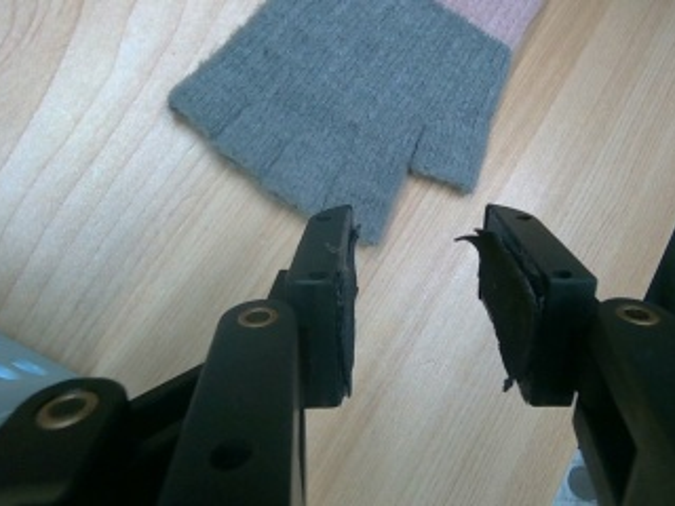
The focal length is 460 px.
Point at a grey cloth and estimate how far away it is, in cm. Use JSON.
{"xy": [342, 98], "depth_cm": 18.5}
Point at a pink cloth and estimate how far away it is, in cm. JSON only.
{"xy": [507, 24], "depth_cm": 20.9}
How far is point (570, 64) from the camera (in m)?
0.215
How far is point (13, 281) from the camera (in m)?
0.151
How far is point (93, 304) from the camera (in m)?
0.155
